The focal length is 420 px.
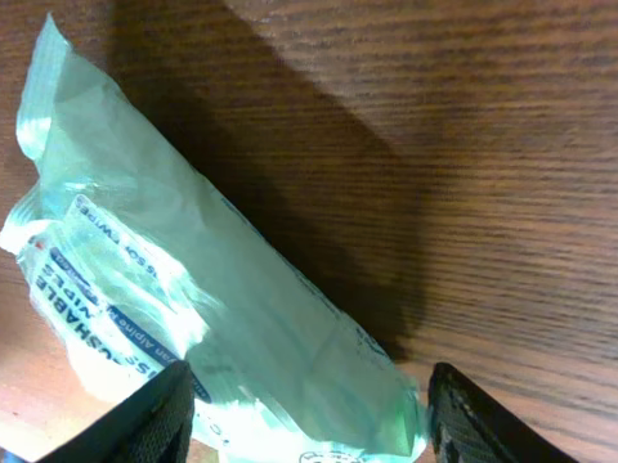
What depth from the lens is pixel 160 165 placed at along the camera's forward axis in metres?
0.09

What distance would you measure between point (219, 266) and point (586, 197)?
7.0 cm

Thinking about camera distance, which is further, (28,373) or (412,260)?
(28,373)

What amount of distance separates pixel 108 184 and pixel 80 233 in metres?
0.01

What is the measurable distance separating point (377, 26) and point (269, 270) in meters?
0.06

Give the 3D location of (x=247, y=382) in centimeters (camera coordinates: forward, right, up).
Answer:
(9.1, -1.3, -3.3)

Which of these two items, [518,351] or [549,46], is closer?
[549,46]

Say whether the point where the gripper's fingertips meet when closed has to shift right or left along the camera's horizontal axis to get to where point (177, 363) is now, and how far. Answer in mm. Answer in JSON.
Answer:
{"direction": "left", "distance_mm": 28}

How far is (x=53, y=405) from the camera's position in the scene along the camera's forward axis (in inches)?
12.35

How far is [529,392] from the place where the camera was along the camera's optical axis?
0.330 ft

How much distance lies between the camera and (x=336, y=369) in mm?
97

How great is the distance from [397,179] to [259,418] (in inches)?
2.37

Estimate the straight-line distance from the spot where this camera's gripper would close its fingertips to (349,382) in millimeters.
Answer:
10

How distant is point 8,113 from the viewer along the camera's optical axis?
128 mm

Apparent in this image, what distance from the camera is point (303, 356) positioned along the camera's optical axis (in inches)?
3.74

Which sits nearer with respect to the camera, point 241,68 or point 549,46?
point 549,46

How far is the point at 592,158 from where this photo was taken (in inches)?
2.61

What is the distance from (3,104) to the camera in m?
0.13

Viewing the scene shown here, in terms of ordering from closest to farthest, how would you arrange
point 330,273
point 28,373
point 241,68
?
point 241,68 < point 330,273 < point 28,373

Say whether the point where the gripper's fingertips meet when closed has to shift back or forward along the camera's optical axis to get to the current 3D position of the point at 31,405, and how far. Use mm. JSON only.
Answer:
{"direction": "forward", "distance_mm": 251}

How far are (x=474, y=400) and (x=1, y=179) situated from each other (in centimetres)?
17.0

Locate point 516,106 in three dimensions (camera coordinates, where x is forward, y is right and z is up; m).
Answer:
(0.067, 0.034, 0.020)

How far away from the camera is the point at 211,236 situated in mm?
91

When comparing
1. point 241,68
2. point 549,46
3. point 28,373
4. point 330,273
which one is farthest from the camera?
point 28,373

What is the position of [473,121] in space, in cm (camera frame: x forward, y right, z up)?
(7.1, 2.8, 1.9)

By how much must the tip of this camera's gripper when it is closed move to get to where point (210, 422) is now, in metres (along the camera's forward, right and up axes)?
(0.006, -0.024, -0.012)

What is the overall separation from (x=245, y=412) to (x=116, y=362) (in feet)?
0.12
